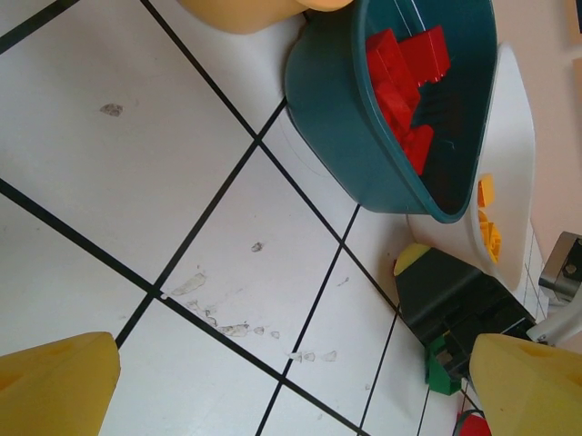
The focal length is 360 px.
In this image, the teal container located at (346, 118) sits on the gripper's right.
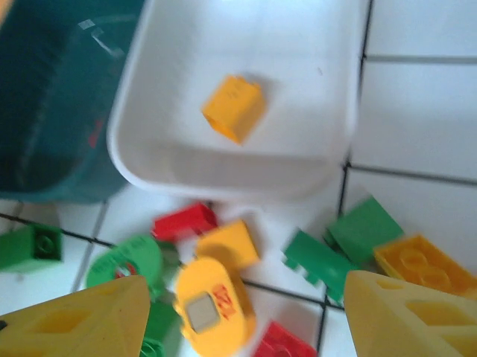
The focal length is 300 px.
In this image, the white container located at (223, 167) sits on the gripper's left.
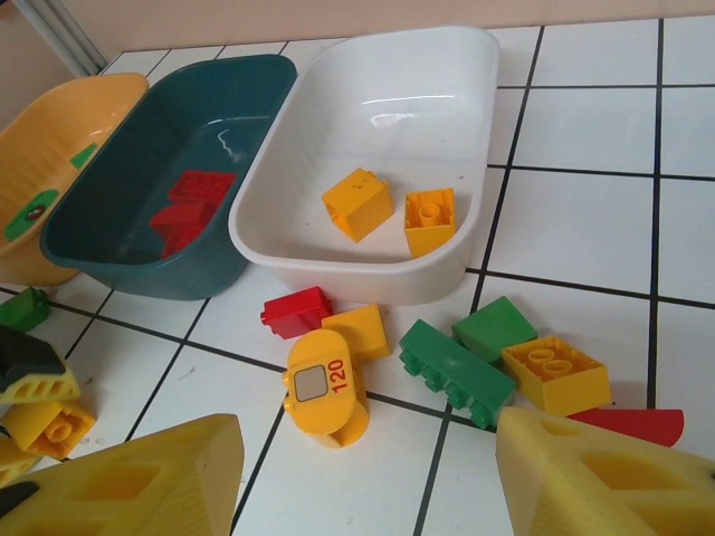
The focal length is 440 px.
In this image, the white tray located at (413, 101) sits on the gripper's right.
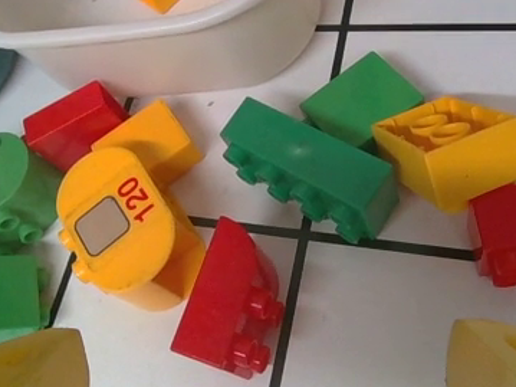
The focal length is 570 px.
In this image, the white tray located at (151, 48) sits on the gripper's left.
